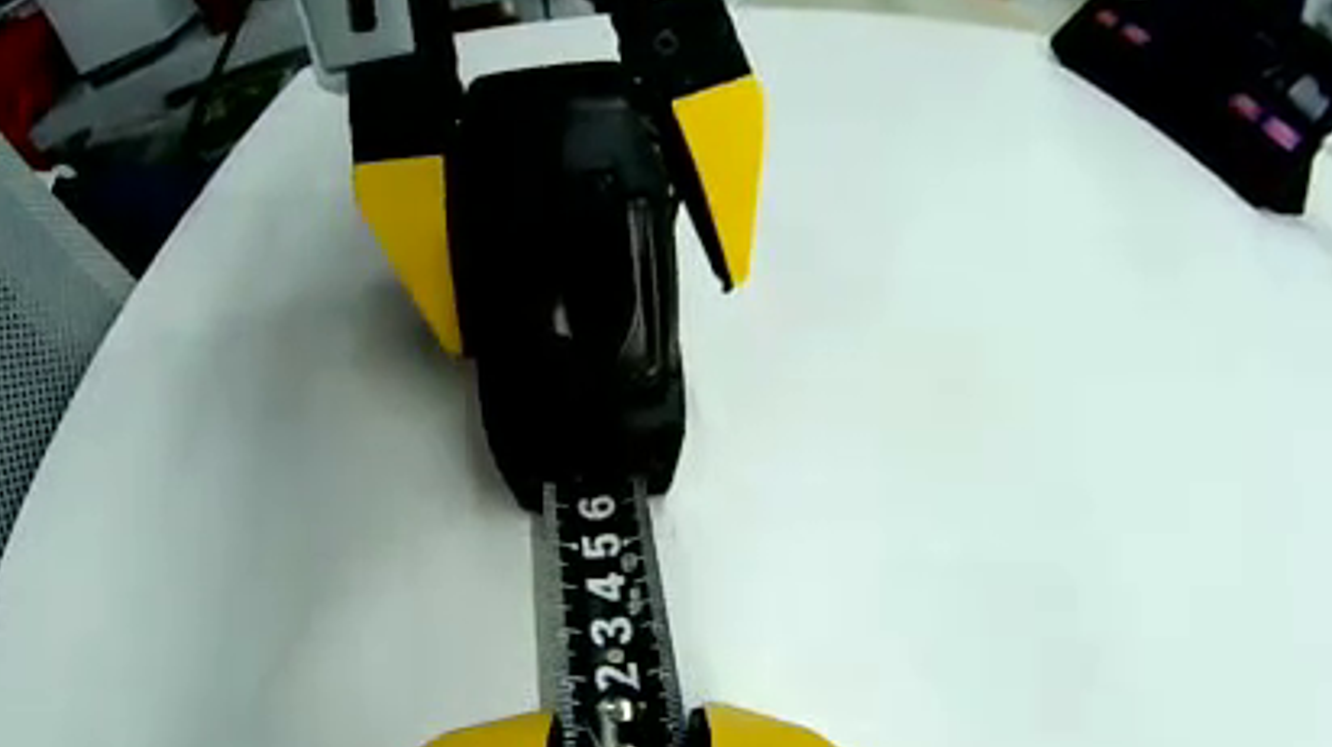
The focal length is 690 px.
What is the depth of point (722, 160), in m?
0.144
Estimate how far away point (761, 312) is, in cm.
20.6
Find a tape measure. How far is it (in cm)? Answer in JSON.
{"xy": [609, 667], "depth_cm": 12.2}
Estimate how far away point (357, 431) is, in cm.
18.3
